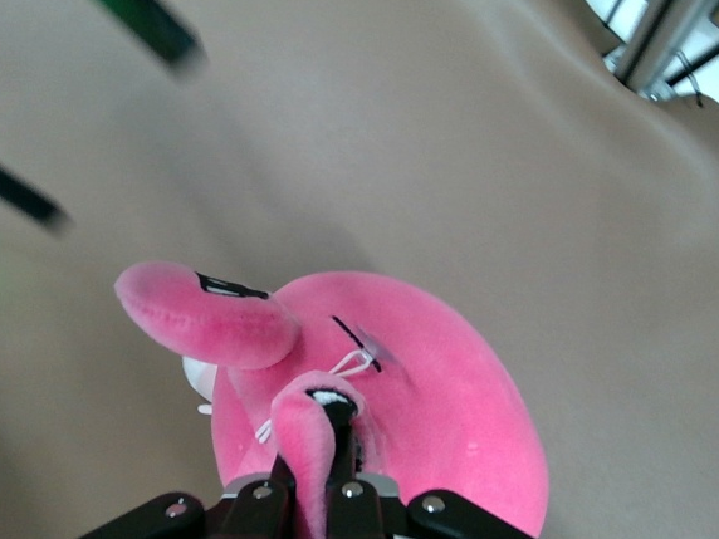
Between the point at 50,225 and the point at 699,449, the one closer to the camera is the point at 699,449.
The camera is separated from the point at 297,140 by 625 mm.
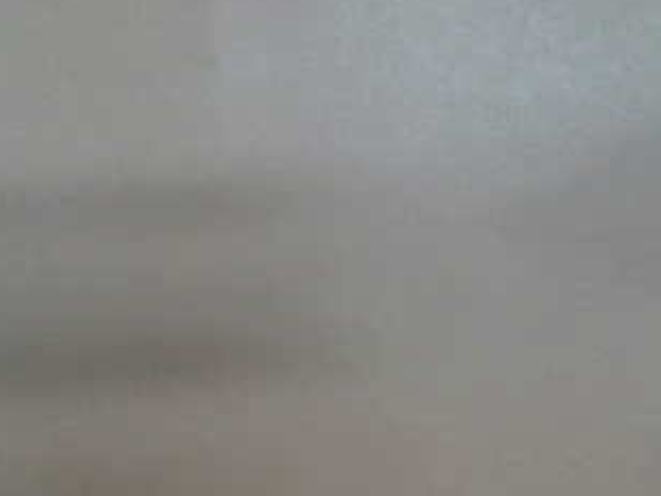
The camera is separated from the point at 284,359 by 562 mm.
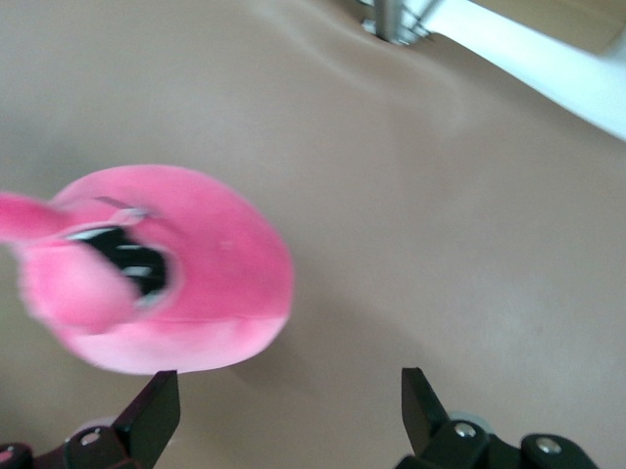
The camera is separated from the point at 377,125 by 591 mm.
